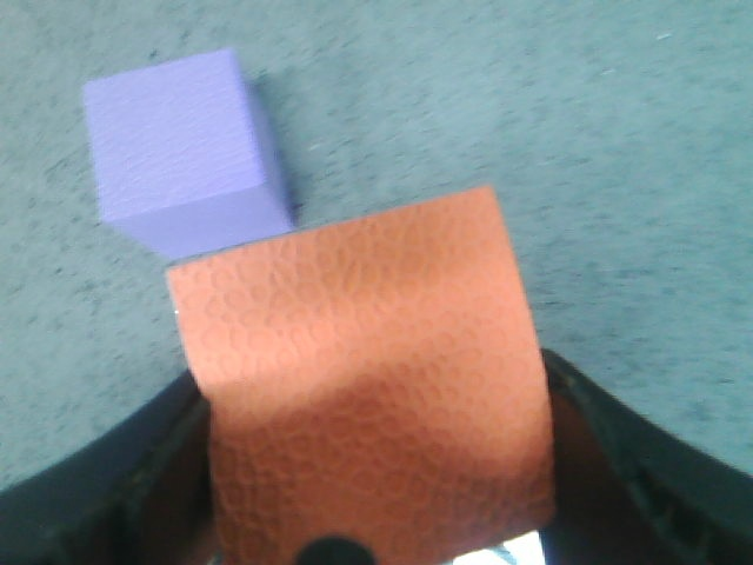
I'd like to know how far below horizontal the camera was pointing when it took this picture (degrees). about 78°
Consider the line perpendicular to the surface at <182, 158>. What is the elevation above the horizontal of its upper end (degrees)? about 89°
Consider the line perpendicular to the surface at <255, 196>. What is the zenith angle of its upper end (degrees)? about 88°
